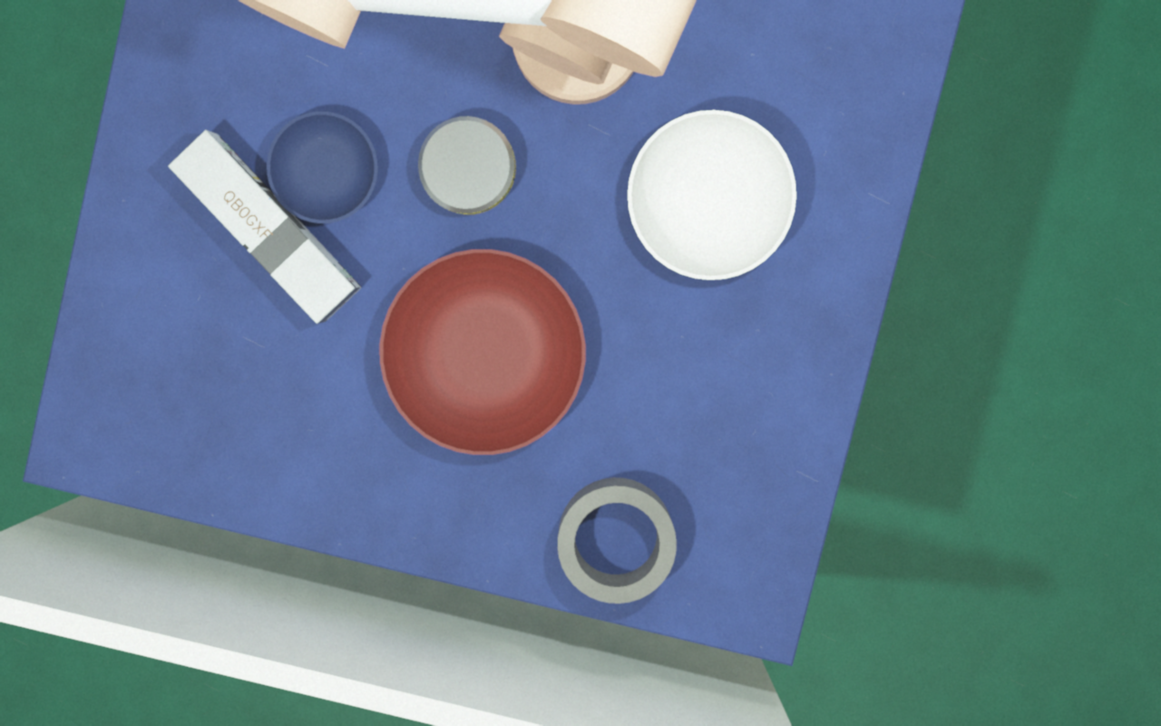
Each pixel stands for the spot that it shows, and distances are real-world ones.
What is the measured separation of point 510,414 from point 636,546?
0.17 metres

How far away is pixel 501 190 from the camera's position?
1.15m

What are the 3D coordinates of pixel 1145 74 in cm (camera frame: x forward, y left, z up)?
(188.8, -81.8, 41.7)

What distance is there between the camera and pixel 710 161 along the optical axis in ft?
3.85

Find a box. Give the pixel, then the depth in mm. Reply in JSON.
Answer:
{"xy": [265, 226], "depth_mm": 1144}

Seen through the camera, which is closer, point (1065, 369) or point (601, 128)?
point (601, 128)

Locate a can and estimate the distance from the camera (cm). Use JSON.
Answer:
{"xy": [467, 165], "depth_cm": 114.6}

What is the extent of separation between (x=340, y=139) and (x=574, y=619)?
56.1cm

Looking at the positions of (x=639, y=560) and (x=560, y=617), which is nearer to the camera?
(x=639, y=560)

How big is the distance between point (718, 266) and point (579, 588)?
1.024 feet

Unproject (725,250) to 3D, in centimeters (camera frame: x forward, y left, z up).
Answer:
(117.3, -13.0, 10.1)

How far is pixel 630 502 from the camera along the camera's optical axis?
115.3 cm

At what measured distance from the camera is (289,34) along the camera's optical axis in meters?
1.17

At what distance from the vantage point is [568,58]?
0.97 m

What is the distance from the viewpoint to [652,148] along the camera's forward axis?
3.757 ft

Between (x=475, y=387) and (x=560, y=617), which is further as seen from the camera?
(x=560, y=617)

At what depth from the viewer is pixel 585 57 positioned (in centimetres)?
97.9

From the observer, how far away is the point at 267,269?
3.763 ft

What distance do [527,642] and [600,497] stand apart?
199mm
